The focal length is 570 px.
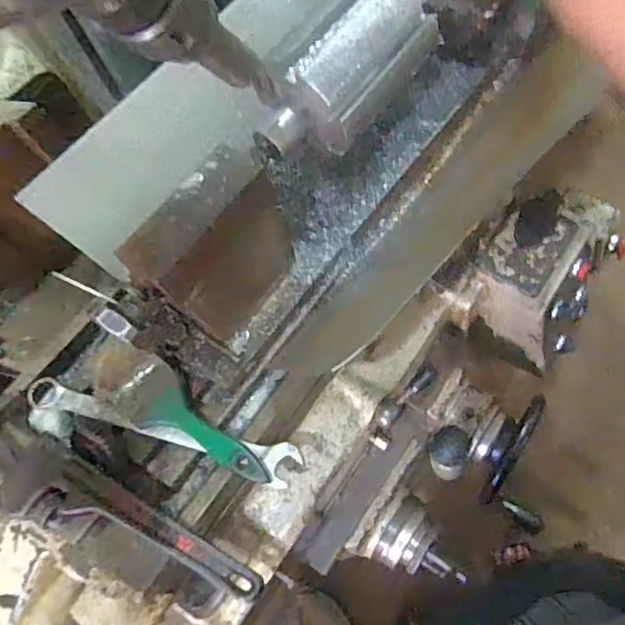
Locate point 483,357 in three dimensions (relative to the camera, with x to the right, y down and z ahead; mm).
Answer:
(495, 125, 1574)

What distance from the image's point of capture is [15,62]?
815mm

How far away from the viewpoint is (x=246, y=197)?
1.782 feet

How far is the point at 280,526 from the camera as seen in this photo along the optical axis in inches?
25.37

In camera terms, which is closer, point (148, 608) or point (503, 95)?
point (148, 608)

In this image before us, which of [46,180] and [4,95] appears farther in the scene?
[4,95]

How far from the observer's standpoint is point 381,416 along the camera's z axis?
26.02 inches

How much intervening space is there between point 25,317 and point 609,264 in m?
1.445

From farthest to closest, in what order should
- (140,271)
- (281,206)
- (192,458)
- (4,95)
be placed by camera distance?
(4,95)
(281,206)
(192,458)
(140,271)

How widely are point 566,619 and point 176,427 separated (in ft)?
1.279

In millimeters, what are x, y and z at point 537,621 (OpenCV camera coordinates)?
(155, 209, 369)

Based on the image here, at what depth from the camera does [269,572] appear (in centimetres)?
63.0

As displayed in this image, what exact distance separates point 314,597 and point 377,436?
3.132 feet

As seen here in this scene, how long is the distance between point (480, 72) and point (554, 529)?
124.2 centimetres

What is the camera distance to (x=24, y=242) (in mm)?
904

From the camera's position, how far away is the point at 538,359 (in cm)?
79.0

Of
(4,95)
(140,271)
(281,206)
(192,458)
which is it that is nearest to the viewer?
(140,271)

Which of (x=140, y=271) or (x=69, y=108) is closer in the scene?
(x=140, y=271)

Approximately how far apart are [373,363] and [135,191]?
331 millimetres

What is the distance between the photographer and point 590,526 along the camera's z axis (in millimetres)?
1446

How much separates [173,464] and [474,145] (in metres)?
0.501

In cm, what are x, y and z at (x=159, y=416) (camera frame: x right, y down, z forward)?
(-13.8, 9.9, 60.0)

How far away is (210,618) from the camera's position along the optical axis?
2.047 ft
